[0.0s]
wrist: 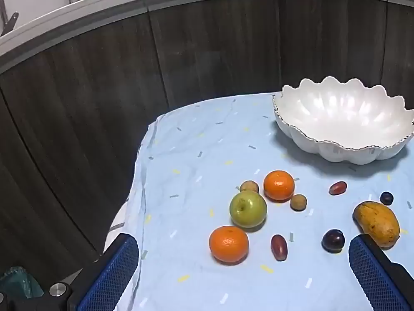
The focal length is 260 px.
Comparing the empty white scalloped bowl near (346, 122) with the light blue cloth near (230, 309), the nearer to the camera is the light blue cloth.
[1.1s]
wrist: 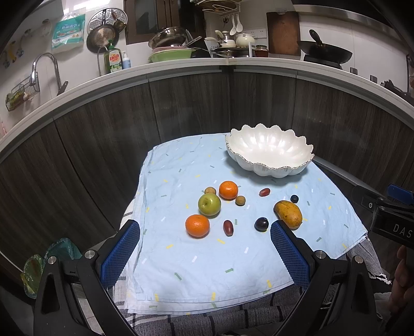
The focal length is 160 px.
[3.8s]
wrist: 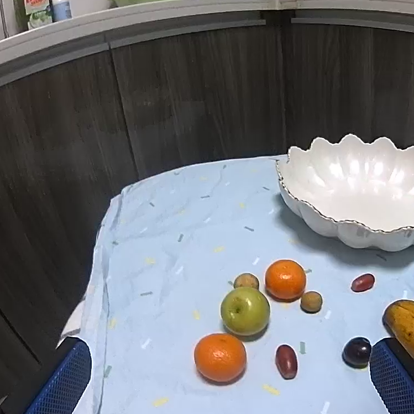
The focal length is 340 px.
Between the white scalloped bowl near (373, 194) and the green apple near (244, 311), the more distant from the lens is the white scalloped bowl.
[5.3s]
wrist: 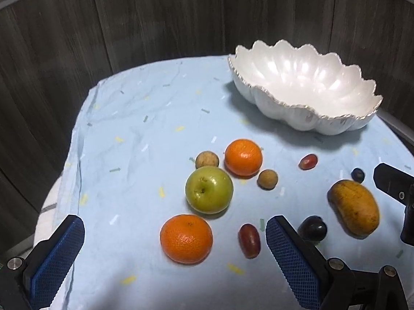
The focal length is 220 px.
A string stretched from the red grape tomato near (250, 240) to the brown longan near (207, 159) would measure 10.8 cm.
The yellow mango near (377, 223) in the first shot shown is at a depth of 27.7 cm.
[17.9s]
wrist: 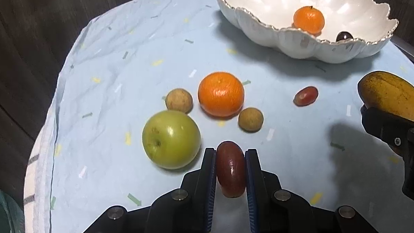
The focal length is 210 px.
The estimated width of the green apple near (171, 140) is 4.8 cm.
